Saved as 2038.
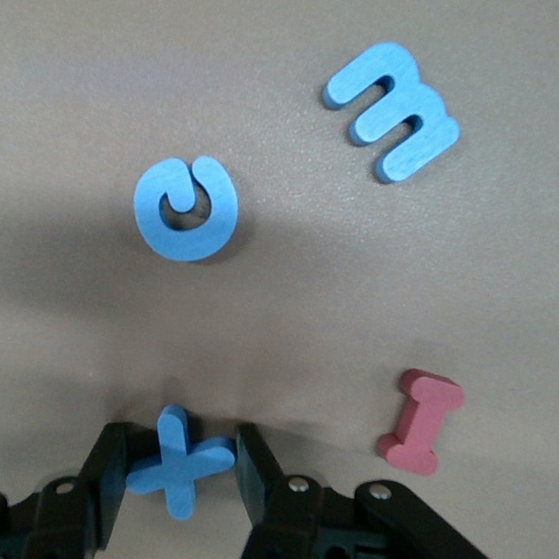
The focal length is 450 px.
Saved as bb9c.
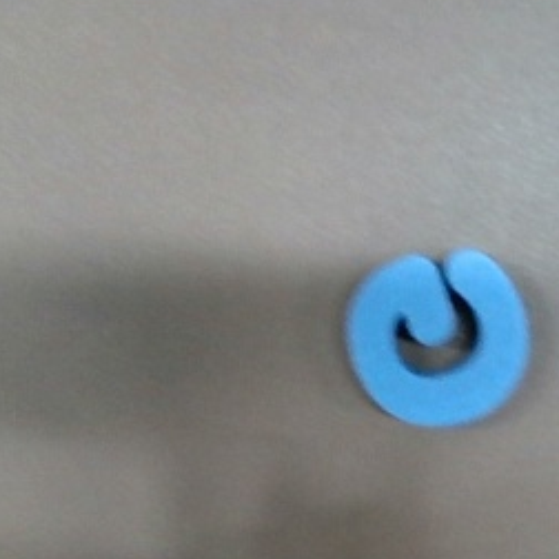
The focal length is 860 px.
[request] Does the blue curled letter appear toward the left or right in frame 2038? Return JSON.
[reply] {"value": "left"}
